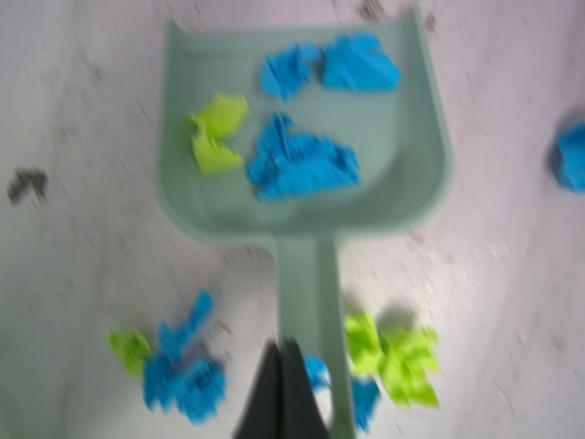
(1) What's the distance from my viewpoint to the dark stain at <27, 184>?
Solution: 6.6 inches
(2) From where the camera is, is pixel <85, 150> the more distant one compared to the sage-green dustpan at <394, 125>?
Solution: Yes
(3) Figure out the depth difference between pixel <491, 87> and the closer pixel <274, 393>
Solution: 3.0 inches
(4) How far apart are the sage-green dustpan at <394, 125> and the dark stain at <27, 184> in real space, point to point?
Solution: 9.7 inches
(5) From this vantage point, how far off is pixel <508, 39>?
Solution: 5.8 inches
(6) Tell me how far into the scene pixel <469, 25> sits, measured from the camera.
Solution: 5.8 inches
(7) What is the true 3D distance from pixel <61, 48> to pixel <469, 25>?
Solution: 10.6 inches
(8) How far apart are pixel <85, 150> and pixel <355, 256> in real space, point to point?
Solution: 7.6 inches
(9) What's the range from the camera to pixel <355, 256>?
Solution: 6.0 inches
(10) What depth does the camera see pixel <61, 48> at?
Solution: 6.5 inches
